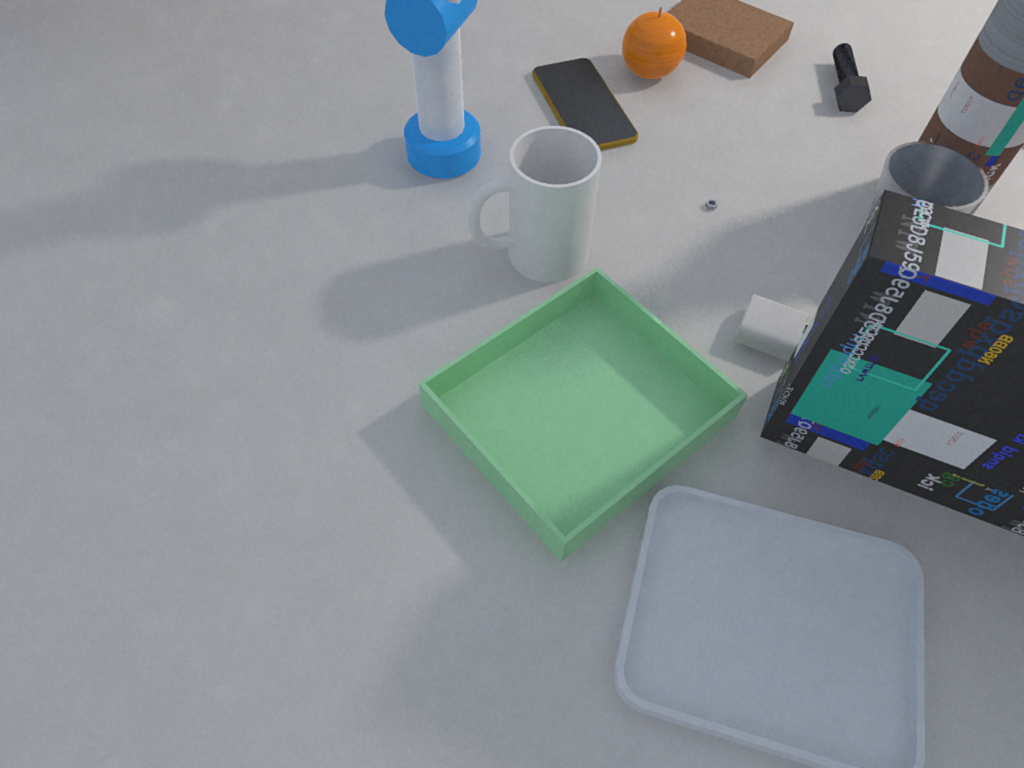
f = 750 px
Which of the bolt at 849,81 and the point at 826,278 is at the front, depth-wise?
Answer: point at 826,278
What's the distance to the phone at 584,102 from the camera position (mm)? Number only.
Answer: 766
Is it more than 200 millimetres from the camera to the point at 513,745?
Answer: yes
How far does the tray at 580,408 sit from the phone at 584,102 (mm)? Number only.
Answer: 366
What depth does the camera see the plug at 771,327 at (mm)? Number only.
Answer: 591
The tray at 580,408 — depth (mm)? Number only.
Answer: 570
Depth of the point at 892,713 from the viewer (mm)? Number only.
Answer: 453
